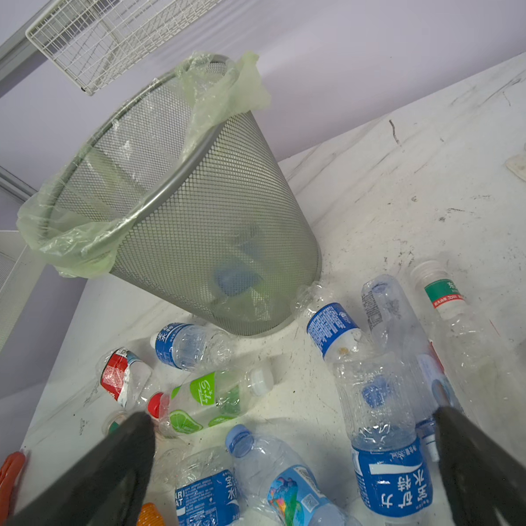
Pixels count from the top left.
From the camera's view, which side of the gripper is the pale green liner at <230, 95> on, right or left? Left.
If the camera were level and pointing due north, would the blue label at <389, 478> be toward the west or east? East.
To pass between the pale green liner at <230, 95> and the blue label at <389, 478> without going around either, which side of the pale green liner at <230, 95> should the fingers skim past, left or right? Right.
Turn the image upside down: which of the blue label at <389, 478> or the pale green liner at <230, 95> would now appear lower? The pale green liner.
